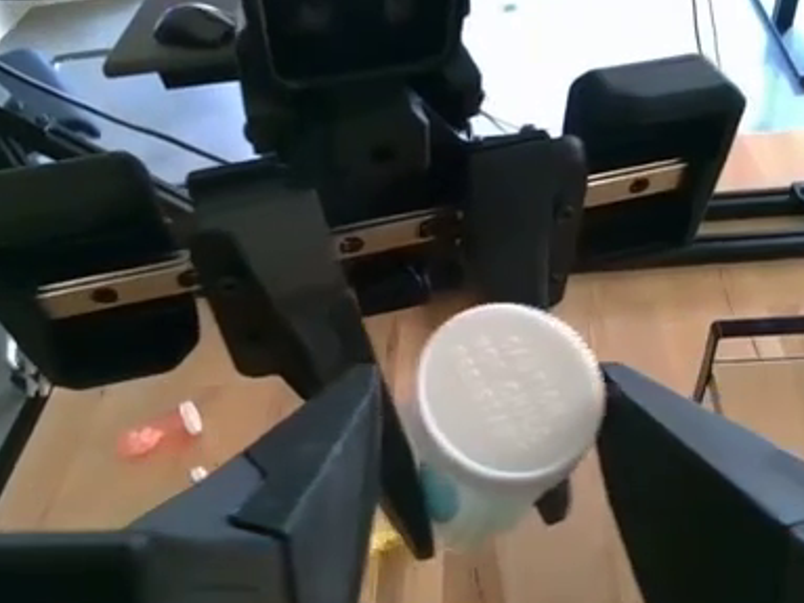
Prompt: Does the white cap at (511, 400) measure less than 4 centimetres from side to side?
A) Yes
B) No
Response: A

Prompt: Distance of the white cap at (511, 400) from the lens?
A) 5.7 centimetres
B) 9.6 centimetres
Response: B

